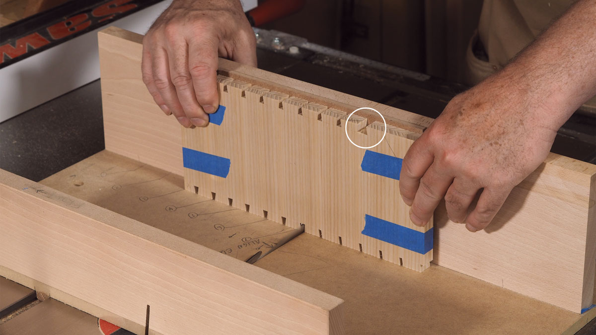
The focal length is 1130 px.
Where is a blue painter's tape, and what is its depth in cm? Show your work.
Position in the image: (399, 234)
Edges: (364, 225), (432, 245)
Apparent size = √((432 - 364)² + (245 - 225)²) = 71 px
True size ≈ 6.5 cm
Depth = focal length × true size / apparent size = 1130 × 6.5 / 71 = 103.5 cm
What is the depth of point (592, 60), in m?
0.935
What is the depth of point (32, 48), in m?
1.337
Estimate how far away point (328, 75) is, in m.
1.426
